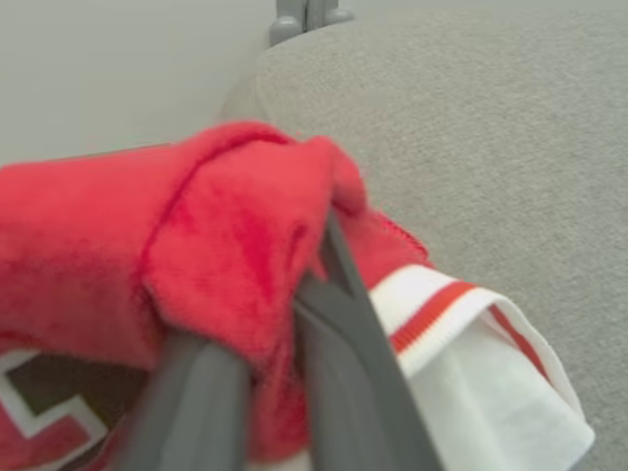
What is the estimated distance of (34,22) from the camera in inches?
24.52

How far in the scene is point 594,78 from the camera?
369 millimetres

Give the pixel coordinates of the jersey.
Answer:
(72, 331)

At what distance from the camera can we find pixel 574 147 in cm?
32.2

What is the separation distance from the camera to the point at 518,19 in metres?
0.43

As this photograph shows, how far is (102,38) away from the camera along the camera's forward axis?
0.65m

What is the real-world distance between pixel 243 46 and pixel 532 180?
47.4cm

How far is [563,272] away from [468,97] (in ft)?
0.44

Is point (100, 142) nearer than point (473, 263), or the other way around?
point (473, 263)

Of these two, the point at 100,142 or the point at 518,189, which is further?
the point at 100,142

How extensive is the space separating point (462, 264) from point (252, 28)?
0.50m

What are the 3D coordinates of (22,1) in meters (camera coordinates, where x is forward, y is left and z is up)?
(0.606, 0.298, 0.238)

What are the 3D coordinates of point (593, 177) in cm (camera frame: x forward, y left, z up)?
(30.5, -12.8, 2.7)

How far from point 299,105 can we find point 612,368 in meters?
0.23

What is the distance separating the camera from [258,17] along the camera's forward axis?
686mm

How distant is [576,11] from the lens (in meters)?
0.44

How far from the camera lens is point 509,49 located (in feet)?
1.32
